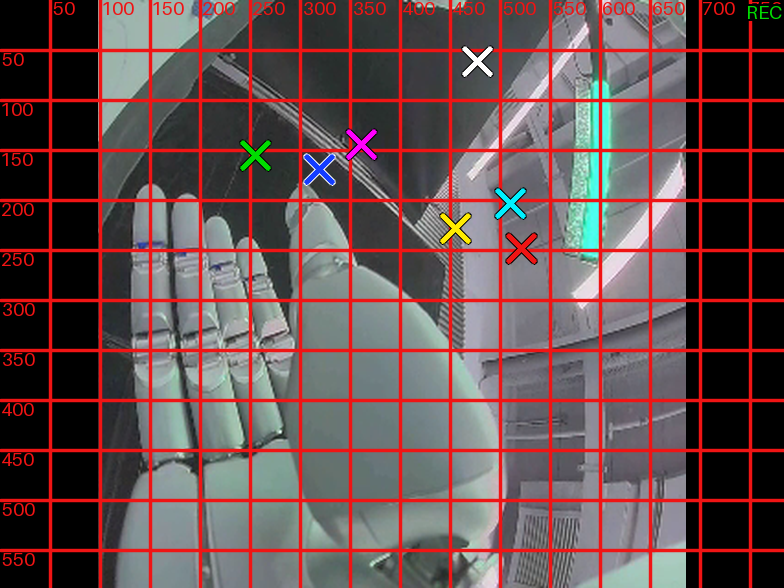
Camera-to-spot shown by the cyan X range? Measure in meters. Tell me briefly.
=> About 3.25 meters.
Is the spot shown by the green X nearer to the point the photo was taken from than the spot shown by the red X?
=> Yes.
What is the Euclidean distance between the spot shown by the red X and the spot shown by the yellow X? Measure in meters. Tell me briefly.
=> Around 1.55 meters.
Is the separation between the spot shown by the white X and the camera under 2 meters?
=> Yes.
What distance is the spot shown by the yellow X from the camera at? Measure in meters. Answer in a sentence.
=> The camera is 2.04 meters from the spot shown by the yellow X.
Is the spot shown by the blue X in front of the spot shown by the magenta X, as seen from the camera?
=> Yes.
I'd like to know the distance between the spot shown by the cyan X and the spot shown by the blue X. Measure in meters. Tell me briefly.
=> About 3.07 meters, straight-line.
